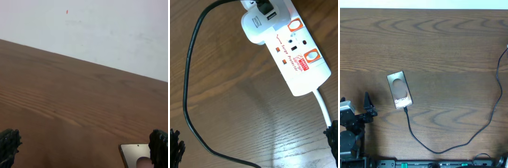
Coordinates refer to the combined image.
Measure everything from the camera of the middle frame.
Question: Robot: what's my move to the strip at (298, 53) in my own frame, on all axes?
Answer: right 7.6 cm / up 1.7 cm / forward 15.7 cm

